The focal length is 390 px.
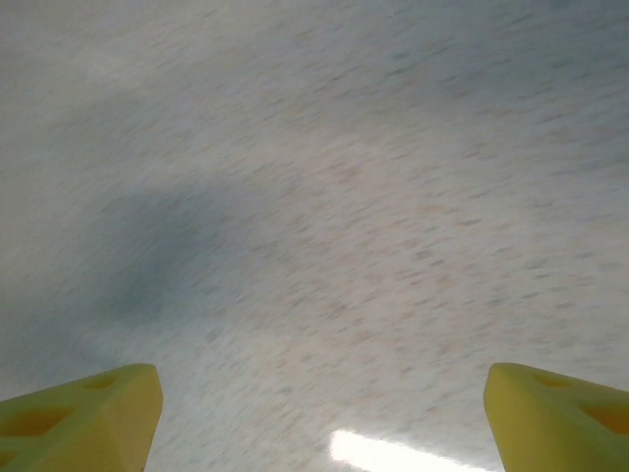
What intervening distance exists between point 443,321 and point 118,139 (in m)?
0.311

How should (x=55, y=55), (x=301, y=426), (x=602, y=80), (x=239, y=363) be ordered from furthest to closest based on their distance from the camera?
(x=55, y=55) → (x=239, y=363) → (x=301, y=426) → (x=602, y=80)

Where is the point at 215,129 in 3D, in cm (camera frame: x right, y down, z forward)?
(-7.2, -8.0, 27.6)

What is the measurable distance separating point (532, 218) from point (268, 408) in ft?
0.632

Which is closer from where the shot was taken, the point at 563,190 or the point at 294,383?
the point at 563,190

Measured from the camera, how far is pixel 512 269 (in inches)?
6.91

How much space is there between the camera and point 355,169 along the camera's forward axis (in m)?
0.218

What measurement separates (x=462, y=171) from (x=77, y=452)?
0.180 m

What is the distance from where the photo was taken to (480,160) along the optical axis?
183 mm

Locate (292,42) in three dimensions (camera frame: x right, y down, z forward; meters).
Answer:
(-0.015, -0.124, 0.240)

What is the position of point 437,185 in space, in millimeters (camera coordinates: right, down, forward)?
(61, -27, 193)

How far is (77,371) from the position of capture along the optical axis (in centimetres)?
38.0

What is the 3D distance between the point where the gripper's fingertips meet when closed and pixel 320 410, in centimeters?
15.3

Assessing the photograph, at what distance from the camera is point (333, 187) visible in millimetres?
225

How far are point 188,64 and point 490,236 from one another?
9.80 inches

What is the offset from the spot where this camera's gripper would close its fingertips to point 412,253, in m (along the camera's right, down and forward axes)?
(0.049, -0.028, 0.107)

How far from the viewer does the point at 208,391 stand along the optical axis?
281mm

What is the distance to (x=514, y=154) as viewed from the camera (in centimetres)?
17.5

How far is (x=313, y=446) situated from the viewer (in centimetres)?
23.3

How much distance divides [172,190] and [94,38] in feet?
0.623

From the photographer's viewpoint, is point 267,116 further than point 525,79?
Yes

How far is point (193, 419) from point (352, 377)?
0.479 feet

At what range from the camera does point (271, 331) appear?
24.9cm

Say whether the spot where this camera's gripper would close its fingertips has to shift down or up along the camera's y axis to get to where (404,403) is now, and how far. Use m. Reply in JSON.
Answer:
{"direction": "down", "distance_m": 0.052}

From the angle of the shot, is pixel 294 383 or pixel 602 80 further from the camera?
pixel 294 383

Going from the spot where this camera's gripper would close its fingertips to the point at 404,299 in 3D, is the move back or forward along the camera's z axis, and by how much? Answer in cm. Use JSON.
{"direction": "forward", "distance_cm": 11.0}

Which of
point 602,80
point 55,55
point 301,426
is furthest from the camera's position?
point 55,55
